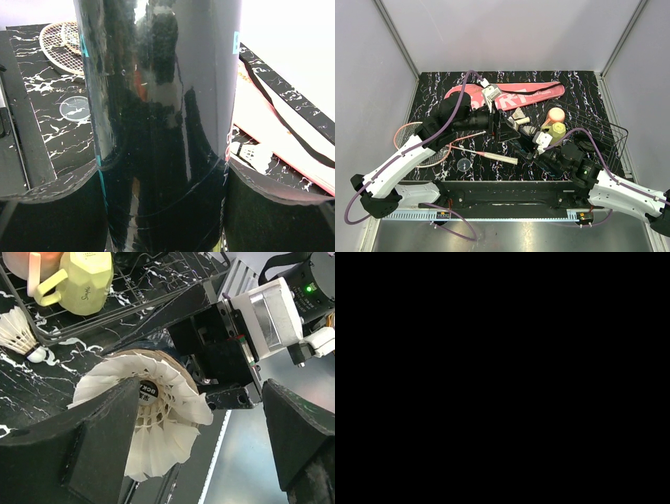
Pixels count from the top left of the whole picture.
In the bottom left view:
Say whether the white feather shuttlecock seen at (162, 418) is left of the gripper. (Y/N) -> Y.
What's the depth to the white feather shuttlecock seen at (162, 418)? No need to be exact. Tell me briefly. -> Depth: 163 mm.
